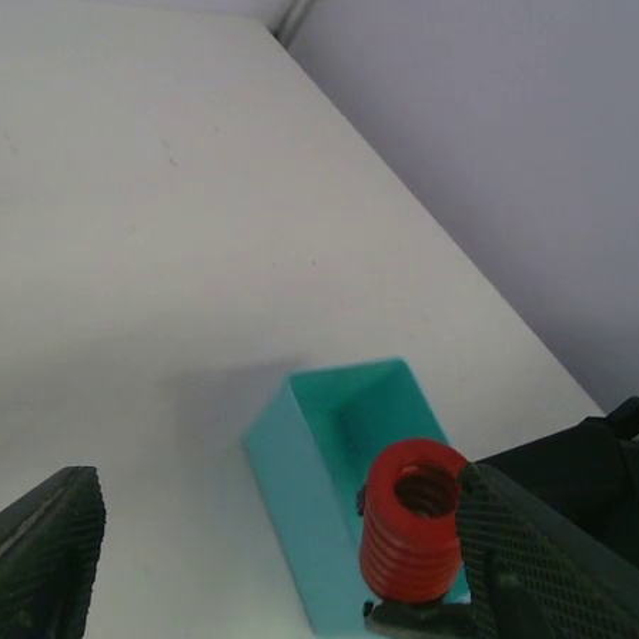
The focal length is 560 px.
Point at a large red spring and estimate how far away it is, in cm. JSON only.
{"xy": [410, 542], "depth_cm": 14.4}
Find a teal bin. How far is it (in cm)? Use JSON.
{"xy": [337, 414], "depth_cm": 41.2}
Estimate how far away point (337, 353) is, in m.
0.456
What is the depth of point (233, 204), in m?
0.498
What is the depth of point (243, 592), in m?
0.307
